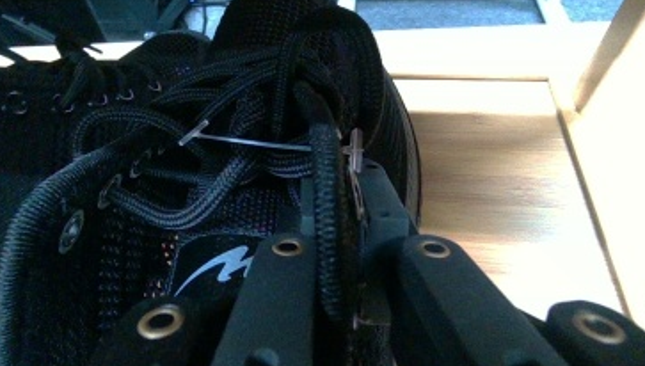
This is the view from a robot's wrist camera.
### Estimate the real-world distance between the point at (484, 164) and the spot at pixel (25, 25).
About 154.4 cm apart.

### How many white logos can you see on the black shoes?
I can see one white logo.

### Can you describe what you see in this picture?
I see my dark gripper holding a black shoelace over black lace-up shoes, with a light wooden surface to the right.

